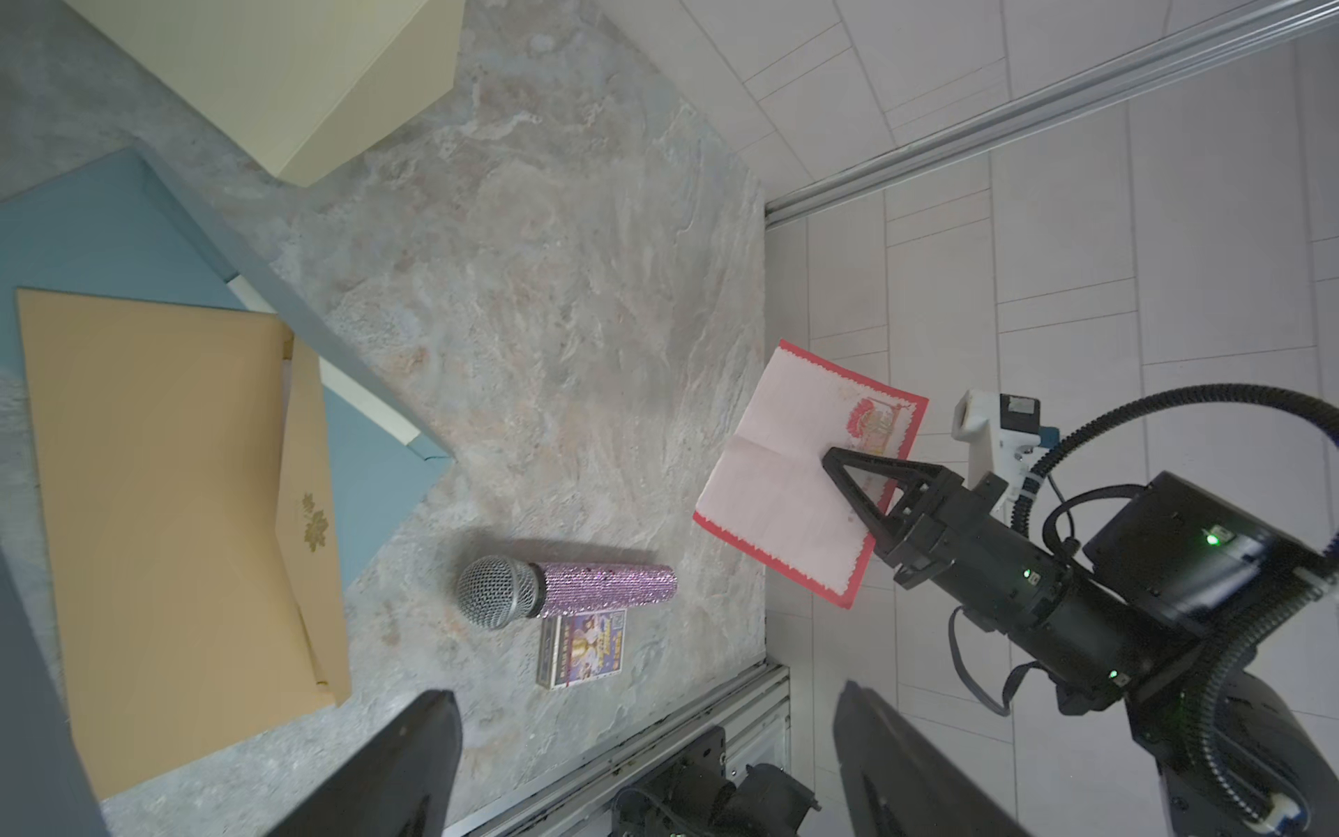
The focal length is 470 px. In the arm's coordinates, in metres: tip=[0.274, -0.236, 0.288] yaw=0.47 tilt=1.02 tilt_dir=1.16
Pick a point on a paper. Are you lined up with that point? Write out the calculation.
Paper: pixel (782, 492)
Where the gripper would land if lowered vertically: (275, 571)
Error right in the image ≈ 0.286 m
Error up in the image ≈ 0.038 m
Image right, in the arm's axes = (cos(yaw), sin(yaw)) = (cos(0.47), sin(0.47)) = (0.892, 0.453)
Image up, in the arm's axes = (-sin(yaw), cos(yaw)) = (-0.453, 0.892)
Move = error right · image right + error up · image up = 0.286 · (0.892, 0.453) + 0.038 · (-0.453, 0.892) = (0.238, 0.163) m
Goal = tip + move = (0.274, -0.236) + (0.238, 0.163) = (0.512, -0.073) m
Distance to move = √(0.238² + 0.163²) = 0.288 m
Lined up (within 0.02 m)? 0.288 ≥ 0.02, so no
